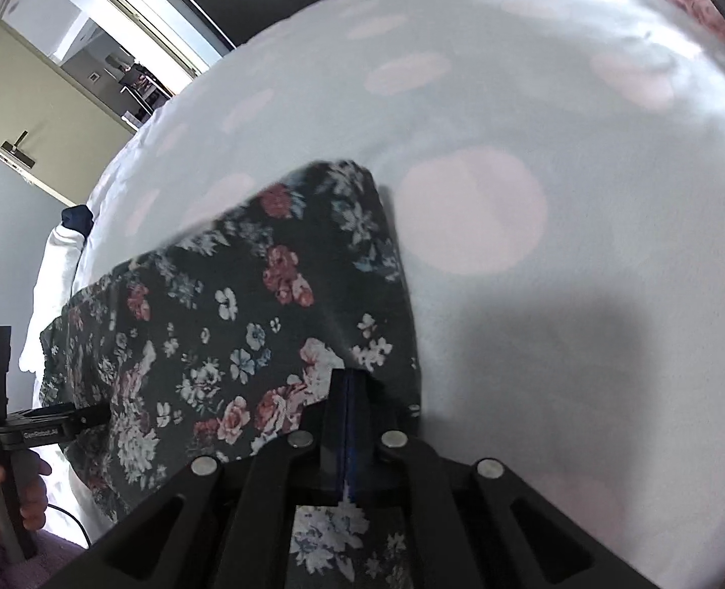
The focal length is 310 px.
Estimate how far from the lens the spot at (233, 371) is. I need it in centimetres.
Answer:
approx. 14.6 cm
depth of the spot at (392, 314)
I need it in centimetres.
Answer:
approx. 12.5 cm
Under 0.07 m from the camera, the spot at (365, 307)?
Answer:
no
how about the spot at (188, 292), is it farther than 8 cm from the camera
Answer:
yes
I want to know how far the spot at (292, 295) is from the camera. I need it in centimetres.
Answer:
approx. 14.2 cm
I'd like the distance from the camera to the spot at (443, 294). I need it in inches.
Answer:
approx. 4.7 in
